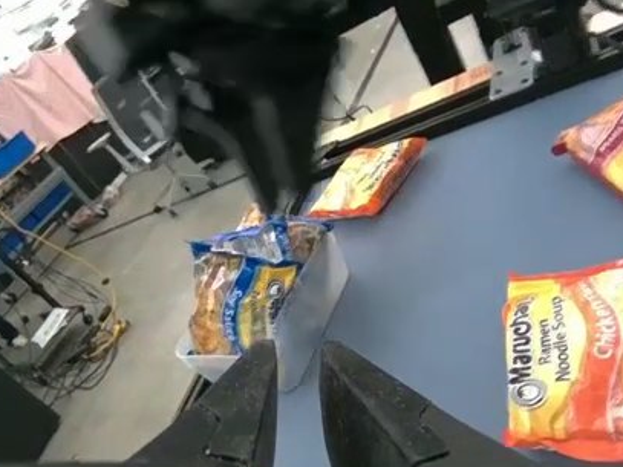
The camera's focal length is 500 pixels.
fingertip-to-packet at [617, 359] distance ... 10.2 inches
